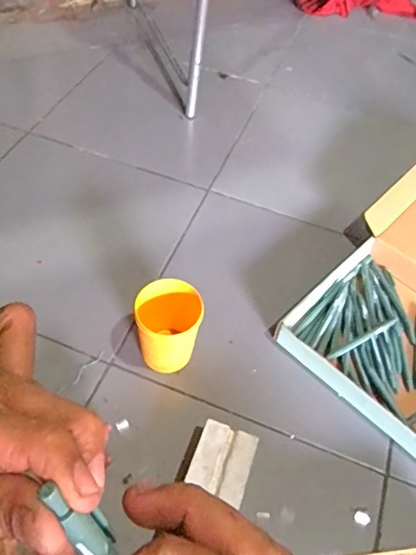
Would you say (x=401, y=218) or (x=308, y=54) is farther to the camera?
(x=308, y=54)

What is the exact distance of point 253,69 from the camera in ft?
3.76

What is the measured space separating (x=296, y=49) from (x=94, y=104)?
20.68 inches

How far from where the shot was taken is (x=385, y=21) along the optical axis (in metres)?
1.27

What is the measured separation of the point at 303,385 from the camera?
71.9cm

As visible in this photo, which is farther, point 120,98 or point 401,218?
point 120,98

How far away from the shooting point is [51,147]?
95.7 cm

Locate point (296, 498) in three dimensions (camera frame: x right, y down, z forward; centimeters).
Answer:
(11.2, 27.8, 63.4)

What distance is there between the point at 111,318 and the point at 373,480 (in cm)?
42.3

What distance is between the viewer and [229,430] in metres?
0.63

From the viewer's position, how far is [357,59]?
1190mm

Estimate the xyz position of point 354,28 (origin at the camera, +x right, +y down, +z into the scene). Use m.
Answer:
(0.376, -0.639, 1.262)

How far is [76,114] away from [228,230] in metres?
0.44

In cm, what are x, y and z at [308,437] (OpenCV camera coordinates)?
(13.6, 21.7, 68.0)

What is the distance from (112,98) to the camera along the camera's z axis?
105.6 cm

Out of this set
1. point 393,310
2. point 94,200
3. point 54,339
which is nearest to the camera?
point 54,339

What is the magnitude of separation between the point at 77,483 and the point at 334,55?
125.8 cm

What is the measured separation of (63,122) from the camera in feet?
3.30

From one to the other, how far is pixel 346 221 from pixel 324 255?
147 millimetres

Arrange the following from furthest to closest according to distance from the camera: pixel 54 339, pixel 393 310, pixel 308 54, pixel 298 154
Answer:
pixel 308 54 → pixel 298 154 → pixel 393 310 → pixel 54 339

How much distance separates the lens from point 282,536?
60.0 centimetres

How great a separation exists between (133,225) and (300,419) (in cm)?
42.0
